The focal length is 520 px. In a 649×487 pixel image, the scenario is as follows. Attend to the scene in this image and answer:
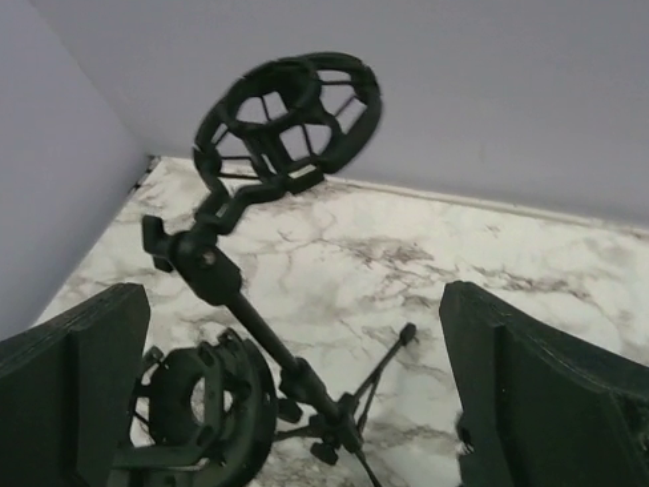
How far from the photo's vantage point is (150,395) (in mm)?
319

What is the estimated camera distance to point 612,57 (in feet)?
1.221

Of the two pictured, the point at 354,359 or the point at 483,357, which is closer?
the point at 483,357

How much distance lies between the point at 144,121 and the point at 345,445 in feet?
1.778

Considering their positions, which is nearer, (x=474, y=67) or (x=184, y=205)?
(x=474, y=67)

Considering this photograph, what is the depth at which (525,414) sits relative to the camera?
0.093 m

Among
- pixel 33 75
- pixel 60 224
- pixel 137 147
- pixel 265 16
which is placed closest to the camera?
pixel 265 16

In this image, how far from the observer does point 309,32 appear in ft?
1.553

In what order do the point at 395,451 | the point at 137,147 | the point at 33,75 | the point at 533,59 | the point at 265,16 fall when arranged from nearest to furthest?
the point at 533,59
the point at 395,451
the point at 265,16
the point at 33,75
the point at 137,147

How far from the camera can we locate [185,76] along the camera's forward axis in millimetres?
606

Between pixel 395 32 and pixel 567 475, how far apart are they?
1.358 feet

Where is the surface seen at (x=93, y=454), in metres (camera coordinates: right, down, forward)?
(-0.050, 0.046, 0.113)

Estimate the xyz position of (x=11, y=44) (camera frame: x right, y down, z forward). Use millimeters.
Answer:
(-369, -234, 595)

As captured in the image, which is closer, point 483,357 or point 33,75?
point 483,357

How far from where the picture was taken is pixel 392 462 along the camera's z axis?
1.393 feet

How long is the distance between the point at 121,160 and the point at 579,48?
2.037ft

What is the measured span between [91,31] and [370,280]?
44.5cm

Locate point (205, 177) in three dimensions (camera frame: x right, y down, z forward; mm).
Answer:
(-57, -31, 247)

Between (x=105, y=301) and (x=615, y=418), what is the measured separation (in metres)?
0.108

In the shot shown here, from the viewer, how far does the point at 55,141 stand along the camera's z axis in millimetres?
666

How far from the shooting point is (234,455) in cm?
25.3

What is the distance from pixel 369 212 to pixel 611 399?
1.712ft

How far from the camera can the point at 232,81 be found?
1.896 ft
